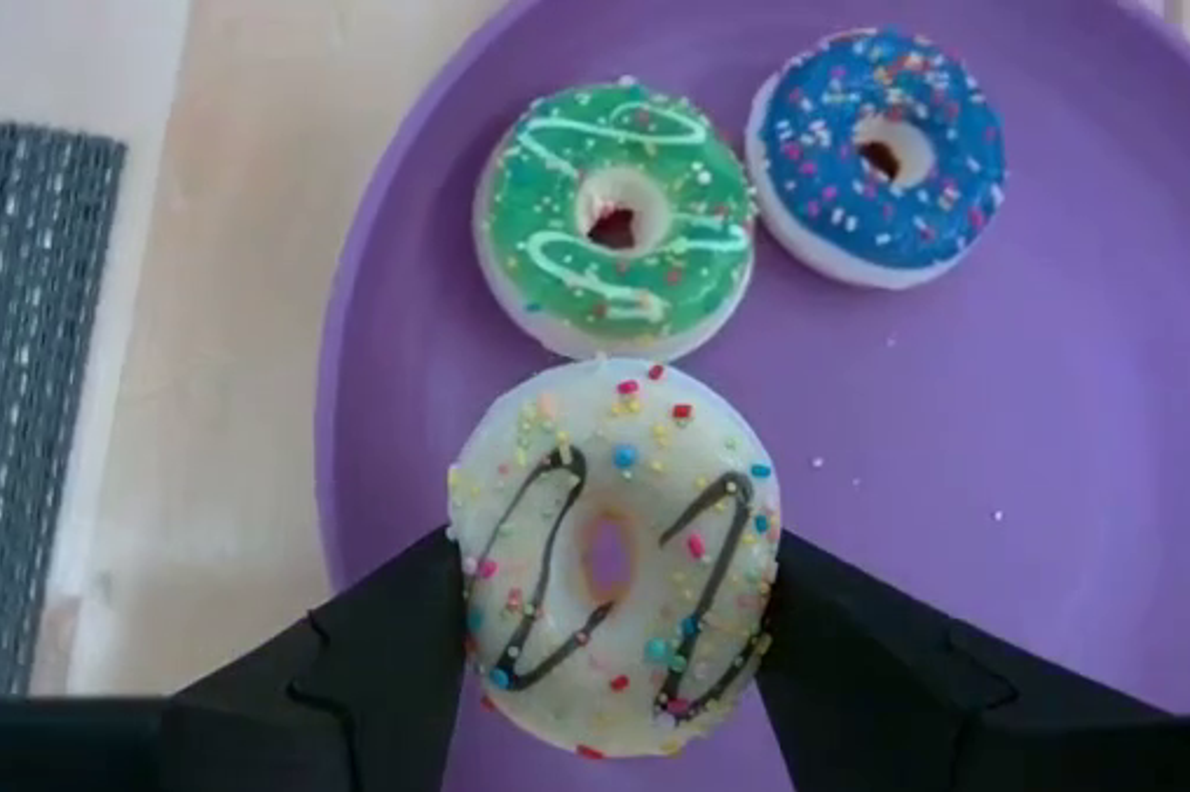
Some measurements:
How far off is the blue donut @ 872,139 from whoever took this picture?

5.4 inches.

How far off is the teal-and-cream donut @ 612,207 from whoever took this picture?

5.2 inches.

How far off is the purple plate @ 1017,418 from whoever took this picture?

5.6 inches.

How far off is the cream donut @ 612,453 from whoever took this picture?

3.5 inches.

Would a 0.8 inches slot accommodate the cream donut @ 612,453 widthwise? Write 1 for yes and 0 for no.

0

